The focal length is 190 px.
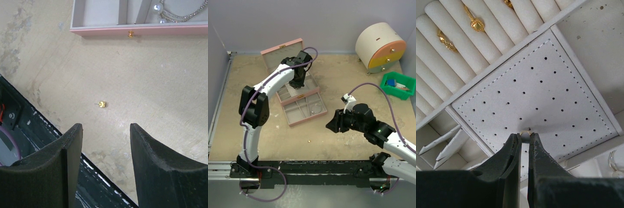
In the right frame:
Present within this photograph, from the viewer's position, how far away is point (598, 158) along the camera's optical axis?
0.755 ft

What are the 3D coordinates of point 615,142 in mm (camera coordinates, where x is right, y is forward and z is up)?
(74, 138, -30)

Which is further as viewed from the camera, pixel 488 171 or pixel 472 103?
pixel 472 103

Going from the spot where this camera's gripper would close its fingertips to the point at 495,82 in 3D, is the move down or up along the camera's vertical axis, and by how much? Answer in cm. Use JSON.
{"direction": "up", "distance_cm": 4.3}

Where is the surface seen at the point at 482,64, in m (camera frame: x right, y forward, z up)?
(-0.029, 0.148, 0.031)

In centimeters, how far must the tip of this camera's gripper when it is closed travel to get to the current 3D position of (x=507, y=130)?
2.0

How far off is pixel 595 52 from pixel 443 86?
0.131 m

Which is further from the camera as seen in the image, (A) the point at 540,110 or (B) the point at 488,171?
(A) the point at 540,110

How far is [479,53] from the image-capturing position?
5.78 inches

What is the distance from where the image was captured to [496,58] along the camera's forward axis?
145 millimetres

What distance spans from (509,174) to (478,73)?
10.0 centimetres

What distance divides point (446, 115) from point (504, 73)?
0.332 ft

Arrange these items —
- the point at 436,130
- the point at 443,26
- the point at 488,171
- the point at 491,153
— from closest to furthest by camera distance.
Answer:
1. the point at 488,171
2. the point at 443,26
3. the point at 491,153
4. the point at 436,130

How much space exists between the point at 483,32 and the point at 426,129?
126mm

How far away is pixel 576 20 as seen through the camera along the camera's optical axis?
144 mm

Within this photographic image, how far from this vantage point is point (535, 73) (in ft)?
0.447

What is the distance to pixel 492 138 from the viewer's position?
0.166 m

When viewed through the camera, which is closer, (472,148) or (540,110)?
(540,110)

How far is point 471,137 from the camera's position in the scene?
167mm

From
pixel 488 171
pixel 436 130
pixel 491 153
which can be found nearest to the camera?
pixel 488 171

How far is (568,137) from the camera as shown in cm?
15.1

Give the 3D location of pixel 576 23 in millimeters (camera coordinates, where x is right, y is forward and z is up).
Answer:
(45, 145, 64)

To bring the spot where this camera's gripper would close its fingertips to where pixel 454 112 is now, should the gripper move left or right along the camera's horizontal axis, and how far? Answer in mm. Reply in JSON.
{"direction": "left", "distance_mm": 60}

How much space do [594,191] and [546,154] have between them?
6.7 centimetres

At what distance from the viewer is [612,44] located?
0.476 ft

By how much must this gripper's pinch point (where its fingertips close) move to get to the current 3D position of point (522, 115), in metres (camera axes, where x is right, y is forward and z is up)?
(-0.004, 0.004, 0.017)

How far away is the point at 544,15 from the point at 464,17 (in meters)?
0.057
